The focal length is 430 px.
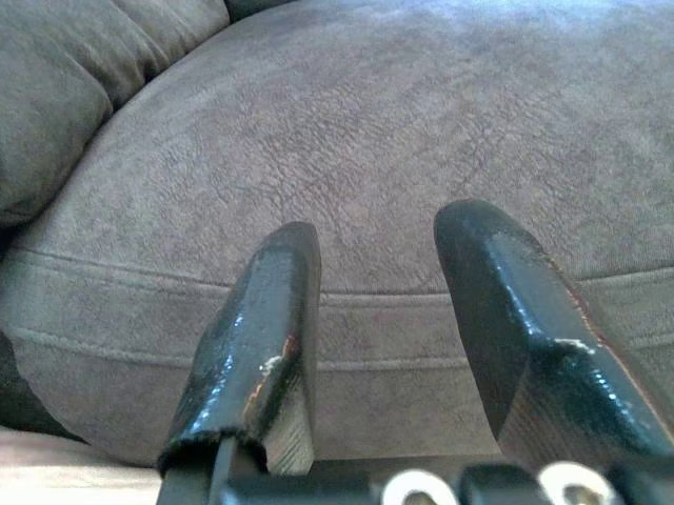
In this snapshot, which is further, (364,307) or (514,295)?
(364,307)

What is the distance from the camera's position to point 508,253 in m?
0.07

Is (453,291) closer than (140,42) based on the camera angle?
Yes

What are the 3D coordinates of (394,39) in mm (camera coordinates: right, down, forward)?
(37, -127, 264)

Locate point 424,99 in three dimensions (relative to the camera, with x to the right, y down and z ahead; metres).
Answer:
(0.047, -0.075, 0.220)

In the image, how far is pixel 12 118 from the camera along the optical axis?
18.7 cm

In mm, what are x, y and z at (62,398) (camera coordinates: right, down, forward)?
(-141, 81, 216)

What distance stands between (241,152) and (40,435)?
0.730 feet

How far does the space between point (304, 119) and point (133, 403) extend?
172mm

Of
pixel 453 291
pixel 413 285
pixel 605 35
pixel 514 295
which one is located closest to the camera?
pixel 514 295

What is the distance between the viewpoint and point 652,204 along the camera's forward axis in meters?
0.19

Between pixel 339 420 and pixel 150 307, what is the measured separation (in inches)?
4.43

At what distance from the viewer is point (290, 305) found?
0.199 ft

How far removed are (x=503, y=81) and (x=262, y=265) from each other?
204mm

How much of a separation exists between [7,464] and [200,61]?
0.28m

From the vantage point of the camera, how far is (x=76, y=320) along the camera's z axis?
0.20 metres

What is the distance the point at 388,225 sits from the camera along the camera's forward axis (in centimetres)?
19.2

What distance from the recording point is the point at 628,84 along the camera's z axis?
0.21 meters

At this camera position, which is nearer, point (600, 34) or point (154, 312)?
point (154, 312)

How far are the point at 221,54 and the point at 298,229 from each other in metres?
0.26

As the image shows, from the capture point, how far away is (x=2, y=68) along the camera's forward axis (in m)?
0.19

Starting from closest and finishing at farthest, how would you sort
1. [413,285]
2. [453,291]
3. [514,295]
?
1. [514,295]
2. [453,291]
3. [413,285]

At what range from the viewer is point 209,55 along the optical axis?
31.0 cm
